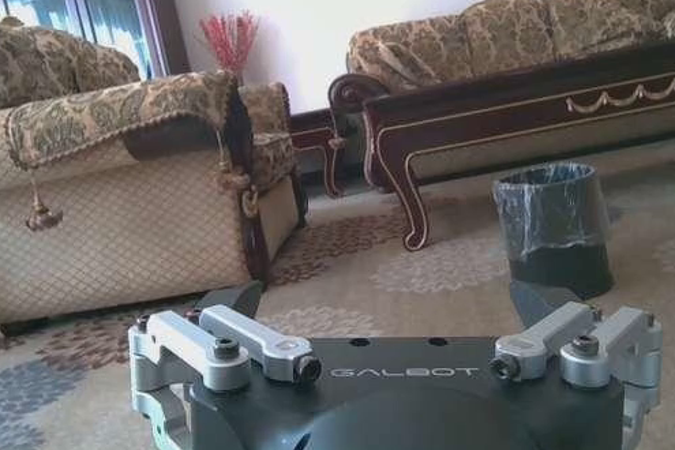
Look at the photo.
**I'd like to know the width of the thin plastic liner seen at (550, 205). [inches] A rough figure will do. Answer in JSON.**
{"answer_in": 8}

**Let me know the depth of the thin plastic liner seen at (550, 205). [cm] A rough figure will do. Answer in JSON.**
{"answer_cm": 111}

